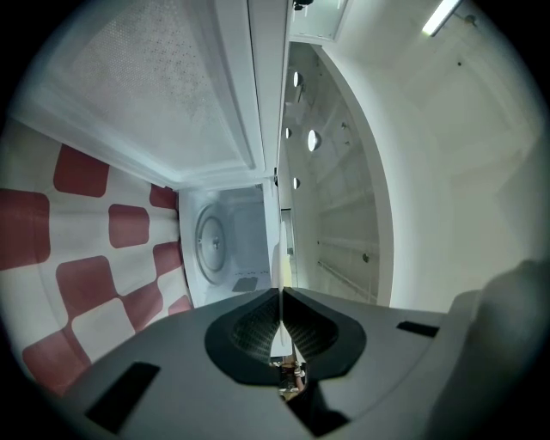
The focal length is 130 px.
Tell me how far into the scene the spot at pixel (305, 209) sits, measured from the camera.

6240mm

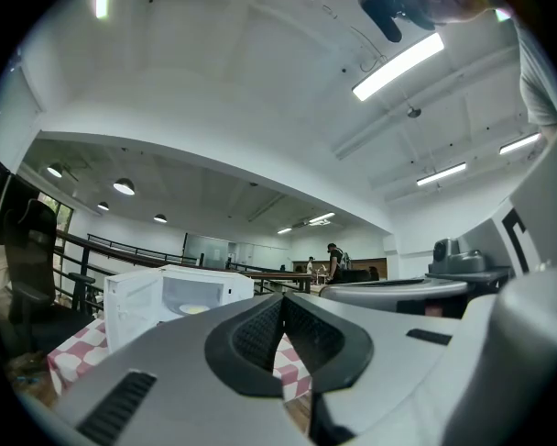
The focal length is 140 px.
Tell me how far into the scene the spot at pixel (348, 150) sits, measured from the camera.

2476mm

